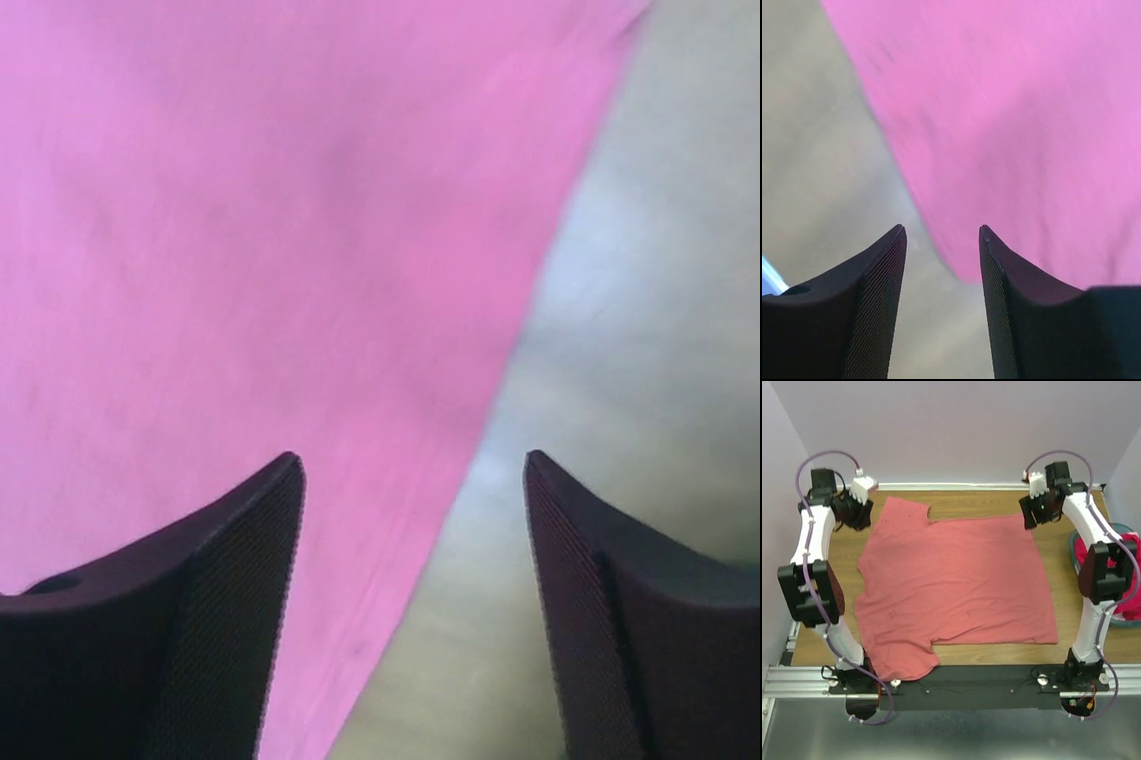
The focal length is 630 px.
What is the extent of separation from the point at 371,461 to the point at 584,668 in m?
0.186

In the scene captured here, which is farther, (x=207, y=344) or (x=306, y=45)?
(x=207, y=344)

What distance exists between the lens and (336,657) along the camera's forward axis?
304 millimetres

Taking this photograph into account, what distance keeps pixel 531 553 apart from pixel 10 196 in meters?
0.256

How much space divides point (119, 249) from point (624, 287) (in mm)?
197

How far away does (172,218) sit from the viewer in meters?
0.245

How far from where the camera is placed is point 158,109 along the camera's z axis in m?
0.231

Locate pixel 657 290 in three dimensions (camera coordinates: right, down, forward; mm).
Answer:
(110, -35, 239)

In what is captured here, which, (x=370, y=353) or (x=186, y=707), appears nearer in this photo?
(x=186, y=707)

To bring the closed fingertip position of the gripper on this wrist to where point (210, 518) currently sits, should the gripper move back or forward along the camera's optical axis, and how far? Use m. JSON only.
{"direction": "back", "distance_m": 0.042}

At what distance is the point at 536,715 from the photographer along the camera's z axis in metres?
0.306

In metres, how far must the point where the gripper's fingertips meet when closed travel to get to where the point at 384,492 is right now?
0.130

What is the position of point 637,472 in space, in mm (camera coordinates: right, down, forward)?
(112, 40, 263)

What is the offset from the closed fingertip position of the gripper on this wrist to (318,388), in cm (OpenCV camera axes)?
(-3.3, -1.7, 11.4)

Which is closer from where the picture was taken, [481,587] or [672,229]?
[672,229]

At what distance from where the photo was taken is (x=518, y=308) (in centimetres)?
24.6

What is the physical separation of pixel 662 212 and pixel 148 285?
202 millimetres

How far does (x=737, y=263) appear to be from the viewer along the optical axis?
233 mm

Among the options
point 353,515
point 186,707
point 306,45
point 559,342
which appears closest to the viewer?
point 186,707

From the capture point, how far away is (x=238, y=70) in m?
0.226

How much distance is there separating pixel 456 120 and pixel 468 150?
1.1 cm

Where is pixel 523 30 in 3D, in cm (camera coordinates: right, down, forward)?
(5.0, -12.3, 21.6)

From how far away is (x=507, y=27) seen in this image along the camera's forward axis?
21.6 centimetres

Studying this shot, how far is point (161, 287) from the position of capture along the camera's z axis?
0.833 ft

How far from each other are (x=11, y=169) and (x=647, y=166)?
23.6 centimetres

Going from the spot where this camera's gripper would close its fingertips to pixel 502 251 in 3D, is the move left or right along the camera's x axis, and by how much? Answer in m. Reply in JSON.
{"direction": "right", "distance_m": 0.040}

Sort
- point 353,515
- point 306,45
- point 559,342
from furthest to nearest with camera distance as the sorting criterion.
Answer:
1. point 353,515
2. point 559,342
3. point 306,45
